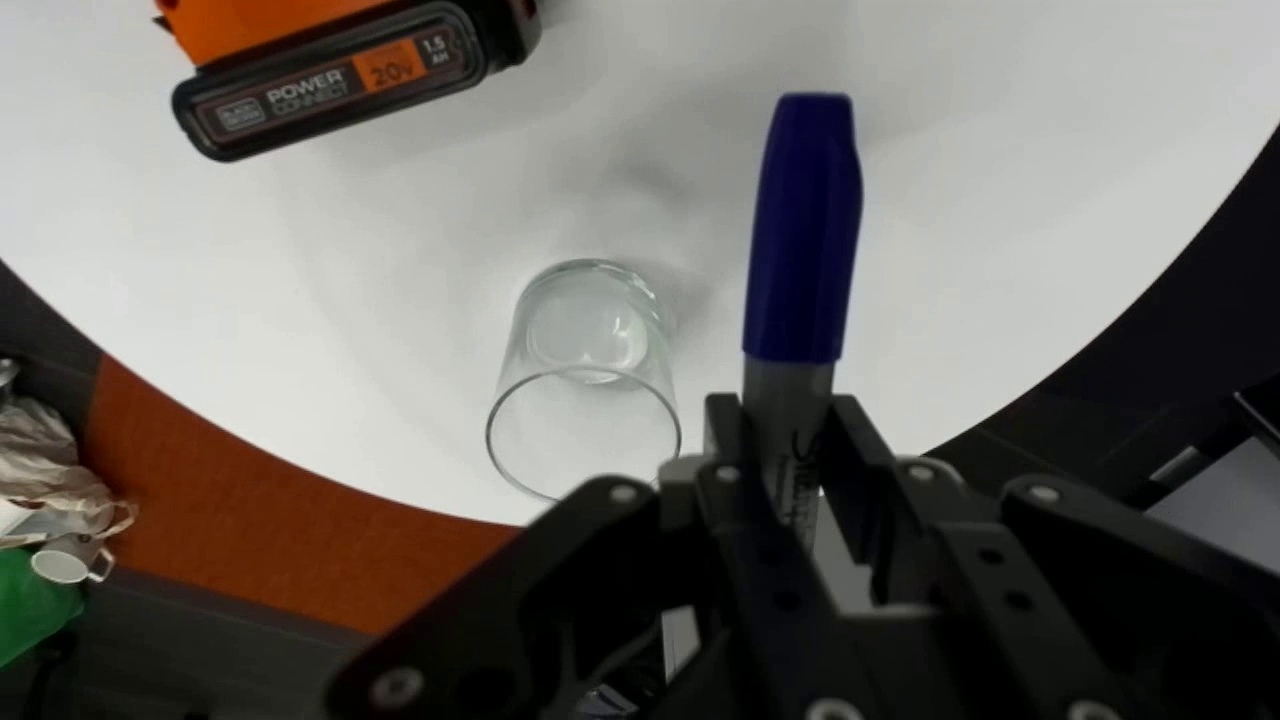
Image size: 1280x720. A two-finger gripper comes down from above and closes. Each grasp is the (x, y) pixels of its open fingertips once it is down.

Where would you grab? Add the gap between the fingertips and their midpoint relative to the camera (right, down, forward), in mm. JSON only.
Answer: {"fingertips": [[489, 333], [693, 356]], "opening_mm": 90, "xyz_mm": [-23, -7, 321]}

